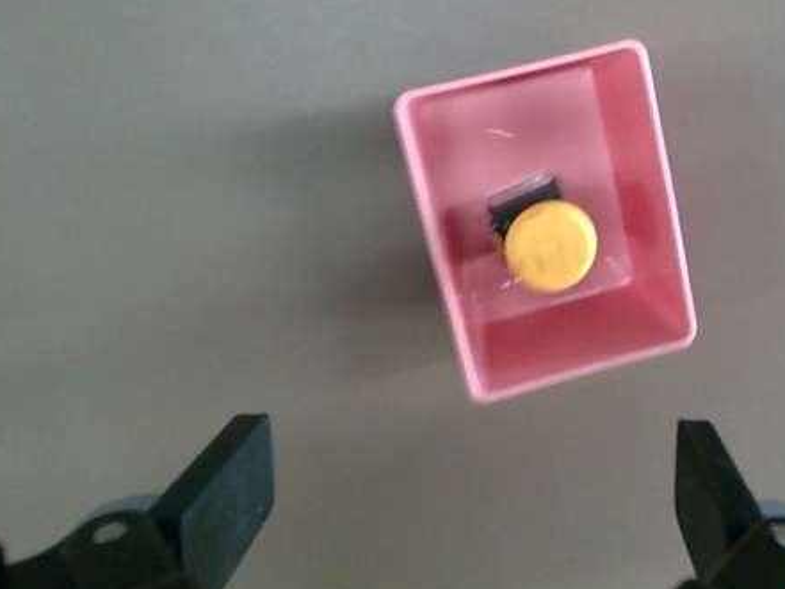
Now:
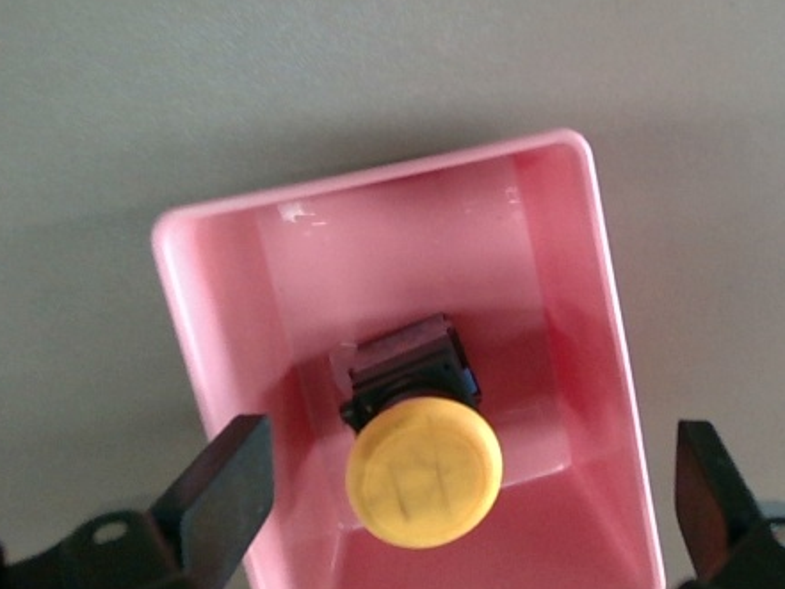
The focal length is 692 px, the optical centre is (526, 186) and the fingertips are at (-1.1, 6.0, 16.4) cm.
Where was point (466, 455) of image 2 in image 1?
[575, 233]
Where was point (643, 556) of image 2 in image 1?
[682, 312]
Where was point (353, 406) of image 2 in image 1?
[498, 221]
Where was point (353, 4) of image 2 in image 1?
out of view
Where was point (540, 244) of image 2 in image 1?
[611, 126]
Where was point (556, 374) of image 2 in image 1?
[623, 217]
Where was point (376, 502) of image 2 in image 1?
[524, 260]
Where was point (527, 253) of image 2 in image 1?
[602, 133]
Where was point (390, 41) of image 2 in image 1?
out of view
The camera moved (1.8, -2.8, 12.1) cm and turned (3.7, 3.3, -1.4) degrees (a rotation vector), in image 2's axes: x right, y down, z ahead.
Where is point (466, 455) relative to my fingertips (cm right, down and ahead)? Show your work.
Same point in image 1: (575, 233)
Lens distortion: small
Corrected for the turn = (575, 233) rotated by (-3.7, -3.3, 1.4) degrees = (534, 279)
Shift in y = 279 − 455 = -176 px
Pixels from centre = 279 − 186 = 93 px
Depth = (focal length × move down − pixels from centre × move ahead) / shift = (692 × (-2.8) − 93 × 12.1) / (-176) = (-1937.6 − 1125.3) / (-176) = -3062.9 / (-176) = 17.4 cm
Right of the camera = (x − centre x) × depth / focal length = (466 − 526) × 17.4 / 692 = -1.5 cm
Down from the camera = (y − centre y) × depth / focal length = (455 − 186) × 17.4 / 692 = 6.8 cm
From the fingertips = (right, down, depth) − fingertips = (-1.5, 6.8, 17.4) − (-1.1, 6.0, 16.4) = (-0.4, 0.8, 1.0) cm
Would closing now pinch that exact spot? maybe
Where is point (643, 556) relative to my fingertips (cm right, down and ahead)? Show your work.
Same point in image 1: (682, 312)
Lens distortion: small
Corrected for the turn = (682, 312) rotated by (-3.7, -3.3, 1.4) degrees = (639, 360)
Shift in y = 360 − 556 = -196 px
Pixels from centre = 360 − 186 = 174 px
Depth = (focal length × move down − pixels from centre × move ahead) / shift = (692 × (-2.8) − 174 × 12.1) / (-196) = (-1937.6 − 2105.4) / (-196) = -4043 / (-196) = 20.6 cm
Right of the camera = (x − centre x) × depth / focal length = (643 − 526) × 20.6 / 692 = 3.5 cm
Down from the camera = (y − centre y) × depth / focal length = (556 − 186) × 20.6 / 692 = 11.0 cm
From the fingertips = (right, down, depth) − fingertips = (3.5, 11.0, 20.6) − (-1.1, 6.0, 16.4) = (4.6, 5.0, 4.2) cm
Would closing now pinch that exact spot? no
